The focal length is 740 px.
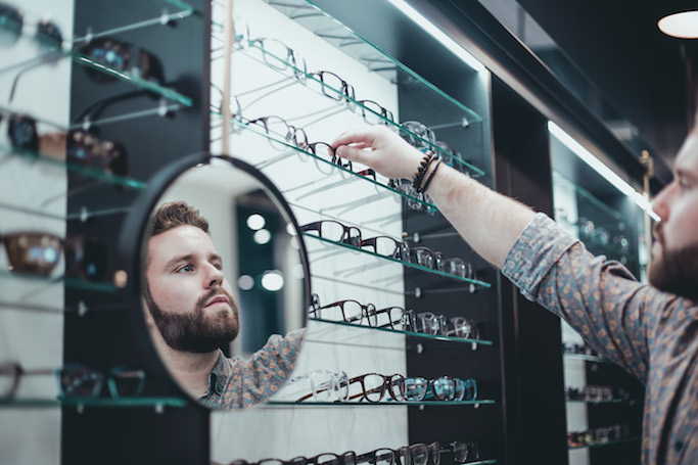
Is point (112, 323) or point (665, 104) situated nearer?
point (112, 323)

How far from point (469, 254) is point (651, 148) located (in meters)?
2.61

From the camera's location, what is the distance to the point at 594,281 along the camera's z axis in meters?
1.88

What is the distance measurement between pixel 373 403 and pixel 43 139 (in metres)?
1.35

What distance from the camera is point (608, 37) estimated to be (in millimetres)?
3916

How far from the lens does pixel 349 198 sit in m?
2.82

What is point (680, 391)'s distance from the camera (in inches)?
66.6

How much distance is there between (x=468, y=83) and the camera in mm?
3129

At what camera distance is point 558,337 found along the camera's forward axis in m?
3.48

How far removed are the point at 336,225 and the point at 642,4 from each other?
6.94 ft

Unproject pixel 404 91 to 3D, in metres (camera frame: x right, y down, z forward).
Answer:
(0.23, -0.58, 3.04)

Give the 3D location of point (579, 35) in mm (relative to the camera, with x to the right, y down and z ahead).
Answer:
(1183, -1010, 3803)

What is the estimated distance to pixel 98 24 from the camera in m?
1.73

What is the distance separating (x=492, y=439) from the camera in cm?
298

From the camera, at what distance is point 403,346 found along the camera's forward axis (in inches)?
119

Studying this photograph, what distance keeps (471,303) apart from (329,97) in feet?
3.67

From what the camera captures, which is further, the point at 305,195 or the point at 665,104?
the point at 665,104

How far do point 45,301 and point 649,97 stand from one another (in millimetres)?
4248

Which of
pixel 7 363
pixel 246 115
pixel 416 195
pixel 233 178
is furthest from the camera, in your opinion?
pixel 416 195

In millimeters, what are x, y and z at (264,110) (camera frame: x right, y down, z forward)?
(-285, -409, 2498)

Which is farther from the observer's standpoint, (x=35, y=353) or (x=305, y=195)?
(x=305, y=195)

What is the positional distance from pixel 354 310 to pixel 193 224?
88cm

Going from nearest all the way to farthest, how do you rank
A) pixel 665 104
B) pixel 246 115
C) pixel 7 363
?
pixel 7 363 → pixel 246 115 → pixel 665 104
